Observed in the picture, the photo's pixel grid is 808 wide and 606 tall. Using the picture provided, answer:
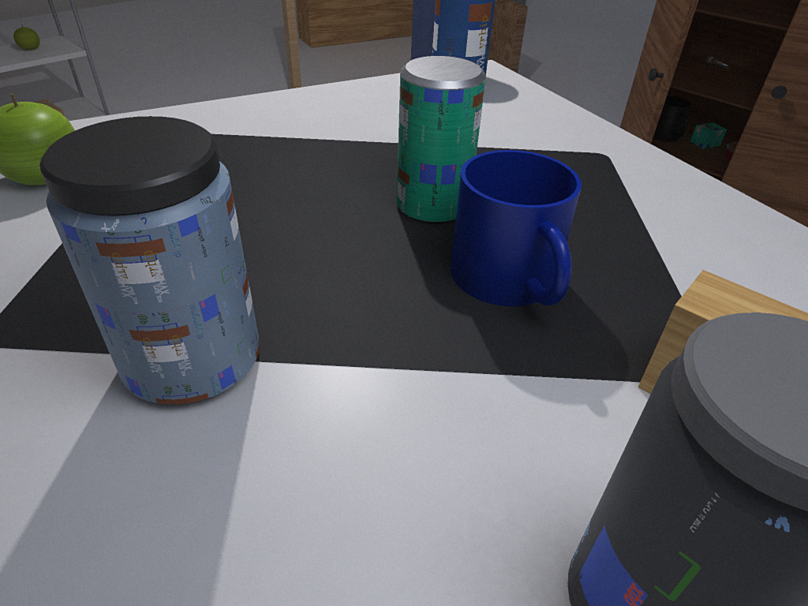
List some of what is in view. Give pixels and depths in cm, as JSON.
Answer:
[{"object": "can", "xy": [436, 134], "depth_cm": 43.6}]

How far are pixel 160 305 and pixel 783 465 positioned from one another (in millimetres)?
258

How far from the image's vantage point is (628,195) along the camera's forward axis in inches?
21.37

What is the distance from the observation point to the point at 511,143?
2.047ft

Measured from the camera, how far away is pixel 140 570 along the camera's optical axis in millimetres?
261

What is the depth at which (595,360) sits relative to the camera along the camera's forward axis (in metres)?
0.373

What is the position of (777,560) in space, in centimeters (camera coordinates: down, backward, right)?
(7.0, -15.5, 10.2)

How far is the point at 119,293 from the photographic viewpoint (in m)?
0.274

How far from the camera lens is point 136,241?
25.5cm

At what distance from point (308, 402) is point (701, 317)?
8.87 inches

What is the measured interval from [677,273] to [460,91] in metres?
0.222

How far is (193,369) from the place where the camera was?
0.313 meters

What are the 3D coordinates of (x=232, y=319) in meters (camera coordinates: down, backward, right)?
(0.009, -0.315, -0.095)

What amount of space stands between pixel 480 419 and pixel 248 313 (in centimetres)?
14.9

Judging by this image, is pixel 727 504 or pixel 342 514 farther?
pixel 342 514

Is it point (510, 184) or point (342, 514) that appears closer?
point (342, 514)

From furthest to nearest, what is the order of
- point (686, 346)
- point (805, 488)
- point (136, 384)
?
1. point (136, 384)
2. point (686, 346)
3. point (805, 488)

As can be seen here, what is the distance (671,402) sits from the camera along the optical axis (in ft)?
0.572
